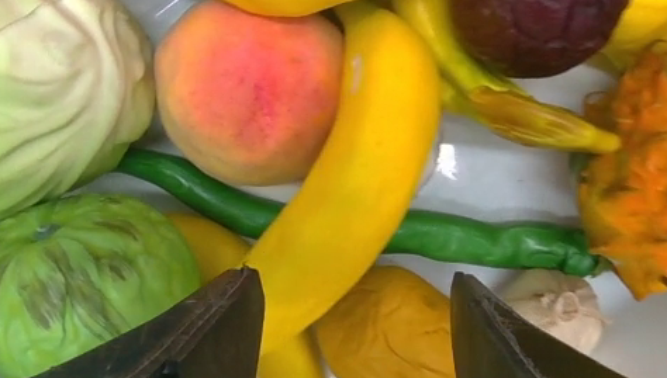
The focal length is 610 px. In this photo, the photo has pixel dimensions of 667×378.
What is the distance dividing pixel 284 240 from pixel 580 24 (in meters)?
0.12

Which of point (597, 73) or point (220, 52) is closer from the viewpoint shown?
point (220, 52)

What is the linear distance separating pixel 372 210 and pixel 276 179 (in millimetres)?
47

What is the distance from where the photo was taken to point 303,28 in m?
0.22

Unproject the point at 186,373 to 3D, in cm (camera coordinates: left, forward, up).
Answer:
(2.2, 9.3, -2.8)

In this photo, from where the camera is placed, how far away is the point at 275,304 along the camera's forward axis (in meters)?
0.21

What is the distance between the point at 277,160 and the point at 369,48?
0.169 ft

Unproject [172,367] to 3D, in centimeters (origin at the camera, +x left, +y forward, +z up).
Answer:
(2.3, 8.8, -2.6)

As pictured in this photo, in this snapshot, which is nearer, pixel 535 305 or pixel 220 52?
pixel 220 52

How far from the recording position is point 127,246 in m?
0.20

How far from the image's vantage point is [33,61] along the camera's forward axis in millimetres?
187

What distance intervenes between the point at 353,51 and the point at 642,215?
11.5 centimetres

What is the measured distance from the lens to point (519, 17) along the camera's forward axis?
18.9 centimetres

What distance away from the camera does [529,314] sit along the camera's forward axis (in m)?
0.24

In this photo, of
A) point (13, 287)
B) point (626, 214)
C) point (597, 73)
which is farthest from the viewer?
point (597, 73)

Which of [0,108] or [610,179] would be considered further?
[610,179]

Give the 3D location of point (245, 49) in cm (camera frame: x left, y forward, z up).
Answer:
(2.9, 21.1, 4.7)

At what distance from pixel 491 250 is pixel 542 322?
0.04 m

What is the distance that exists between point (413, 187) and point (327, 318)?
7.2 cm

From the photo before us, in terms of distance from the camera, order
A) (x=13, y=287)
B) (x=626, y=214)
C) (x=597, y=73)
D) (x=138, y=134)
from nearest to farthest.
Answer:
(x=13, y=287) → (x=626, y=214) → (x=138, y=134) → (x=597, y=73)

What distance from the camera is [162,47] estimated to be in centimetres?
22.1

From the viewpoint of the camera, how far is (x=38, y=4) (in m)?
0.19

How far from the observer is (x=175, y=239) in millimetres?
217
